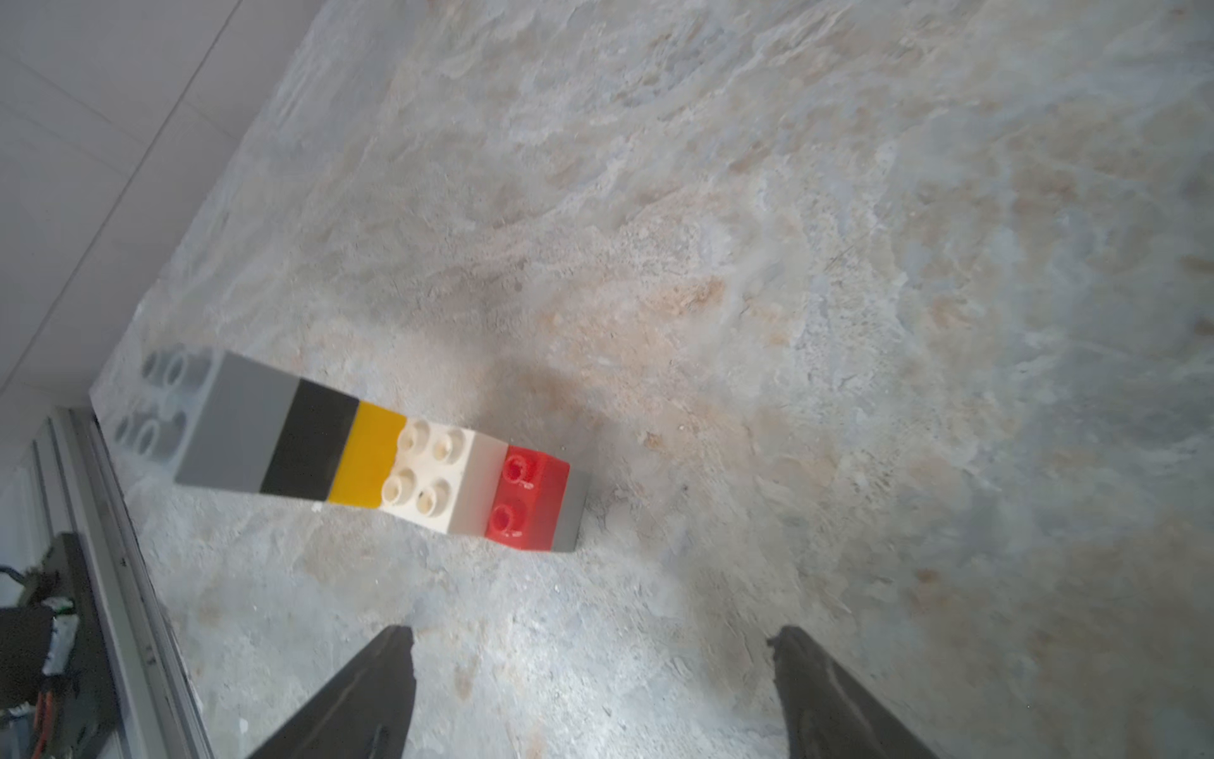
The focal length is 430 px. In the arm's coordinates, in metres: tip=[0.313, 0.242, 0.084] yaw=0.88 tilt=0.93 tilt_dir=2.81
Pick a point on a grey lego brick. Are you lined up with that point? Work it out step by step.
Grey lego brick: pixel (579, 481)
Where the gripper would land if lowered vertically: (671, 624)
Error right in the picture: about -0.032 m
Error up in the picture: about 0.049 m
Picture right, in the arm's axes = (cos(yaw), sin(yaw)) = (cos(0.88), sin(0.88)) = (0.637, 0.771)
Picture up, in the arm's axes = (-sin(yaw), cos(yaw)) = (-0.771, 0.637)
Move = error right * picture right + error up * picture up = -0.032 * (0.637, 0.771) + 0.049 * (-0.771, 0.637) = (-0.058, 0.007) m
Target = tip + move = (0.313, 0.242) + (-0.058, 0.007) = (0.255, 0.249) m
Distance to move = sqrt((-0.058)^2 + 0.007^2) = 0.058 m
Lined up (within 0.02 m)? 0.058 >= 0.02, so no
